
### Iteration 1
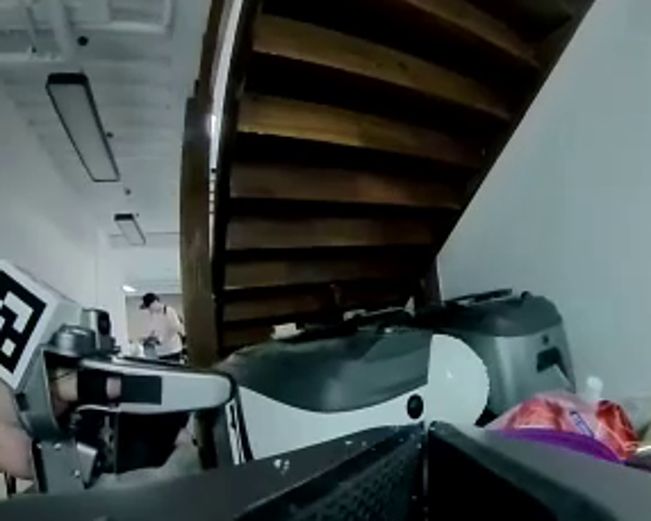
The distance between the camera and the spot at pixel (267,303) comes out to 199 cm.
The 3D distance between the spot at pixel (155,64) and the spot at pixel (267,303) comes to 152 cm.

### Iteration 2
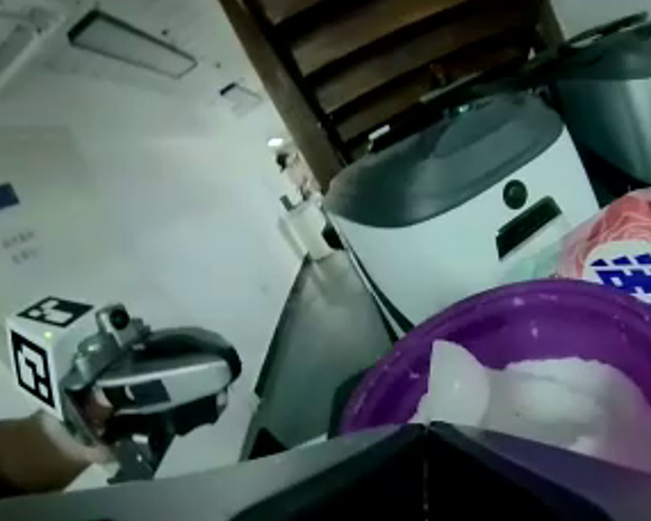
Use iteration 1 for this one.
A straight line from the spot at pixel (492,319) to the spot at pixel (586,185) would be 73 cm long.

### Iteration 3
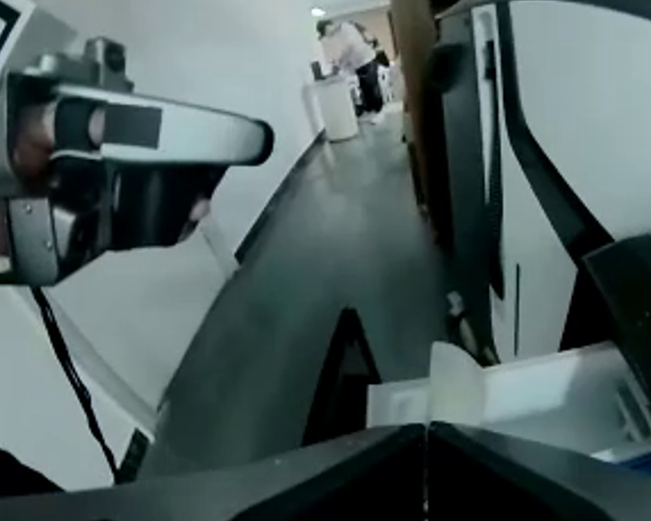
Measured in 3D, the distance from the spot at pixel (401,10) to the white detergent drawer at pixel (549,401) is 143 cm.

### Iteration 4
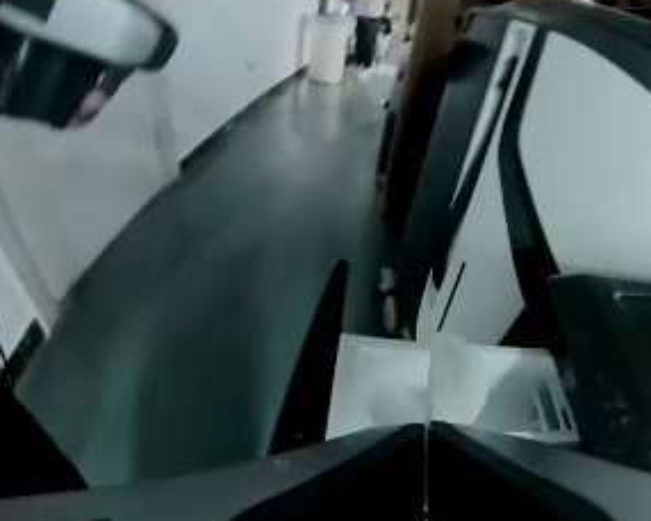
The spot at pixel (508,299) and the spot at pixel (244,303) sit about 101 cm from each other.
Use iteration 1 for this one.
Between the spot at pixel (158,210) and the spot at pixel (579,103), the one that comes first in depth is the spot at pixel (579,103).
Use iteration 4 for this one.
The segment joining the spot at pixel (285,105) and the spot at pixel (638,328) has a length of 331 cm.
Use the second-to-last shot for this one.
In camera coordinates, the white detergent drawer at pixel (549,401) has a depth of 18 cm.
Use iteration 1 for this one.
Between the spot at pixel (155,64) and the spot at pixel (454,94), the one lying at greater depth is the spot at pixel (155,64).
